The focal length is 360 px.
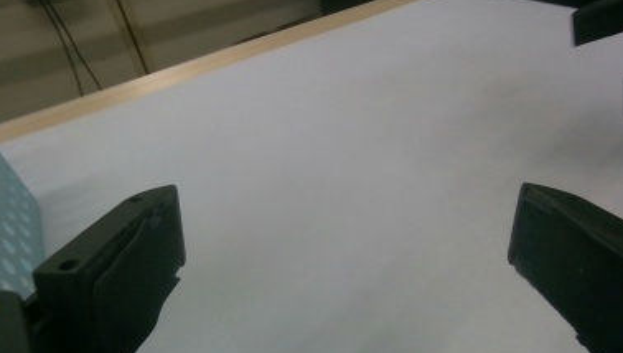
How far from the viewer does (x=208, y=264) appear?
0.703ft

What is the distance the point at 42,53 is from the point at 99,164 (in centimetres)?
114.7

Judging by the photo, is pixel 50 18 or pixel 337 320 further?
pixel 50 18

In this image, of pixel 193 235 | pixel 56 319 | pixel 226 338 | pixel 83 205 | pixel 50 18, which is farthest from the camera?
pixel 50 18

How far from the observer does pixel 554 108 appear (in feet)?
1.022

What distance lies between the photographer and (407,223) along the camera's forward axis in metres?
0.227

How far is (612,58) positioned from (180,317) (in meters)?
0.468

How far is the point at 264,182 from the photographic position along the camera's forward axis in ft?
0.872

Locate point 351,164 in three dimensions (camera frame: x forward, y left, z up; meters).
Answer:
(0.274, -0.031, 0.009)

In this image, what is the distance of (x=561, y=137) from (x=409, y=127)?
11.6 centimetres

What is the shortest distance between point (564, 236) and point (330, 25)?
53.8 cm

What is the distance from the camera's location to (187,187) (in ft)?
0.878

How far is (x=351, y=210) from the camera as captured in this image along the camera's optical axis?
0.239 metres

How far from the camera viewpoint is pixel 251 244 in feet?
0.733

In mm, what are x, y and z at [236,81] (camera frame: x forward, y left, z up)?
(388, 81, 103)

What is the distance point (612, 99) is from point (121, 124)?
1.471 feet

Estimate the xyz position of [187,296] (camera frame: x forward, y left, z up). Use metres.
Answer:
(0.200, 0.070, -0.067)

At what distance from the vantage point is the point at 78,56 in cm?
119.7

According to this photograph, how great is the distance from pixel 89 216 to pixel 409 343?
225mm

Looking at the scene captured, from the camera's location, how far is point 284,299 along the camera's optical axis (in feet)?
0.638

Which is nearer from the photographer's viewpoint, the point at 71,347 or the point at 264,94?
the point at 71,347

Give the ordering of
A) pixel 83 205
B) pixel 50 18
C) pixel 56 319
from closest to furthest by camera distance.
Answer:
pixel 56 319
pixel 83 205
pixel 50 18

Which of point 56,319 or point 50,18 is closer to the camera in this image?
point 56,319
